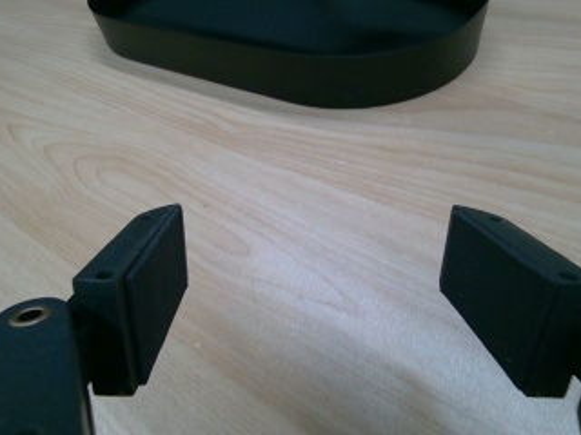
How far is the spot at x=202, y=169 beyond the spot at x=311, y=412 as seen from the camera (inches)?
3.1

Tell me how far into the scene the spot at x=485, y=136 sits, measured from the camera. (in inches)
7.3

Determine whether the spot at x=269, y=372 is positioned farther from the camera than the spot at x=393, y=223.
Nope

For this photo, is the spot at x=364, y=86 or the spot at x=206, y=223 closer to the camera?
spot at x=206, y=223

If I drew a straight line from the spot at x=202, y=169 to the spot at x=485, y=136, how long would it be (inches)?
5.4

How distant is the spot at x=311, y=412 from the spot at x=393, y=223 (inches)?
3.1

